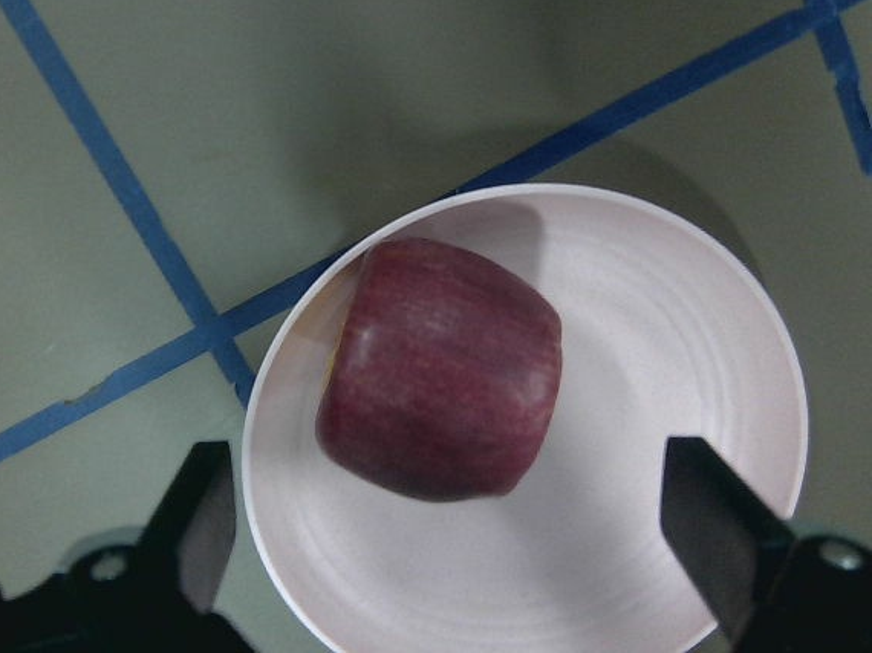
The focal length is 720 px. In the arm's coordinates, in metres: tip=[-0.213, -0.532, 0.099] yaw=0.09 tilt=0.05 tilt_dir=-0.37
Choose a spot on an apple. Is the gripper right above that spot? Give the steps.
Apple: pixel (439, 372)
Going straight down, the gripper lands at: (436, 406)
Offset right in the picture ≈ 0.002 m
Offset up in the picture ≈ 0.009 m
Picture right, in the arm's axes = (cos(yaw), sin(yaw)) = (cos(0.09), sin(0.09)) = (0.996, 0.090)
Picture up, in the arm's axes = (-sin(yaw), cos(yaw)) = (-0.090, 0.996)
Move = offset right · picture right + offset up · picture up = 0.002 · (0.996, 0.090) + 0.009 · (-0.090, 0.996) = (0.001, 0.009) m
Target = tip + move = (-0.213, -0.532) + (0.001, 0.009) = (-0.212, -0.523) m
Distance to move = √(0.001² + 0.009²) = 0.009 m
Lined up (within 0.02 m)? 0.009 < 0.02, so yes
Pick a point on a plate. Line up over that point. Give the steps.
Plate: pixel (657, 378)
Going straight down, the gripper lands at: (436, 406)
Offset right in the picture ≈ 0.087 m
Offset up in the picture ≈ -0.022 m, after correcting for the viewing angle (in raw pixels, the point is above the landing spot)
Picture right, in the arm's axes = (cos(yaw), sin(yaw)) = (cos(0.09), sin(0.09)) = (0.996, 0.090)
Picture up, in the arm's axes = (-sin(yaw), cos(yaw)) = (-0.090, 0.996)
Move = offset right · picture right + offset up · picture up = 0.087 · (0.996, 0.090) + (-0.022) · (-0.090, 0.996) = (0.089, -0.014) m
Target = tip + move = (-0.213, -0.532) + (0.089, -0.014) = (-0.124, -0.546) m
Distance to move = √(0.089² + (-0.014)²) = 0.090 m
Lined up before the move (within 0.02 m)? 0.090 ≥ 0.02, so no
